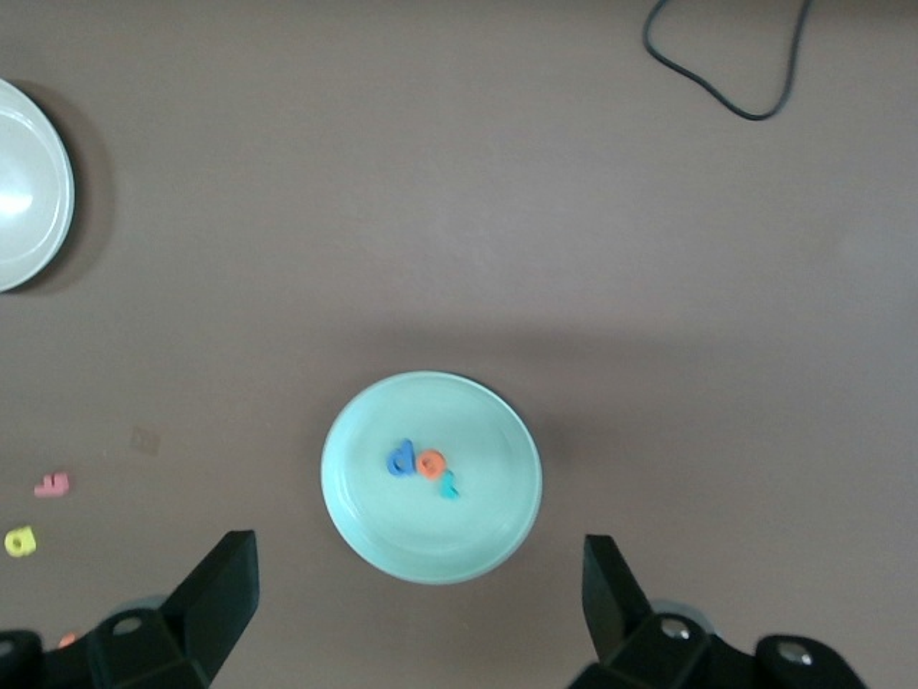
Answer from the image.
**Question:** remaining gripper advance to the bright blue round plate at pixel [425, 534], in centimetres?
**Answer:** Roughly 34.8 centimetres.

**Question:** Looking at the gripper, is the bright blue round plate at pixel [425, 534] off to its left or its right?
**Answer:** Left.

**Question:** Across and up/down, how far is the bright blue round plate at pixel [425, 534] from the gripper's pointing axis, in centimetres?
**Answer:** 2.1 centimetres left; 16.0 centimetres down.

